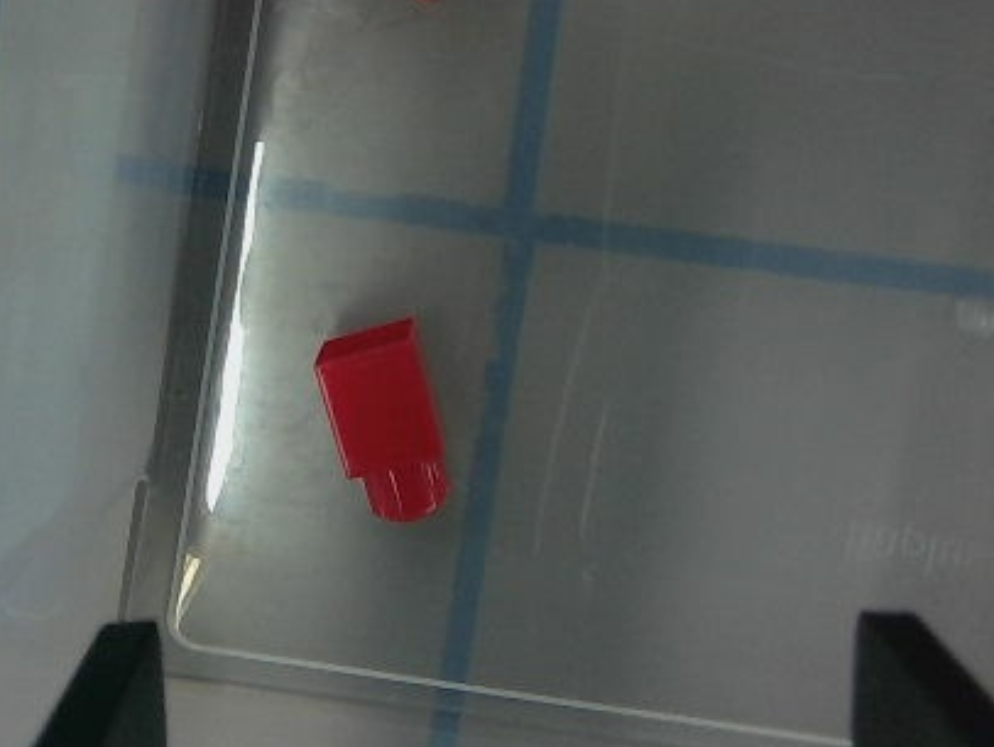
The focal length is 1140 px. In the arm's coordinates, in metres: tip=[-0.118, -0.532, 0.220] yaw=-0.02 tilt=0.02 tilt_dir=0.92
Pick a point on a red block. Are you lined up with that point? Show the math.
Red block: at (370, 373)
Going straight down, the gripper lands at: (449, 343)
Error right in the picture: about -0.024 m
Error up in the picture: about -0.001 m
Picture right, in the arm's axes = (cos(yaw), sin(yaw)) = (cos(-0.02), sin(-0.02)) = (1.000, -0.020)
Picture up, in the arm's axes = (-sin(yaw), cos(yaw)) = (0.020, 1.000)
Move = error right * picture right + error up * picture up = -0.024 * (1.000, -0.020) + (-0.001) * (0.020, 1.000) = (-0.024, -0.001) m
Target = tip + move = (-0.118, -0.532) + (-0.024, -0.001) = (-0.142, -0.533) m
Length of the move = sqrt((-0.024)^2 + (-0.001)^2) = 0.024 m
Lined up (within 0.02 m)? 0.024 >= 0.02, so no
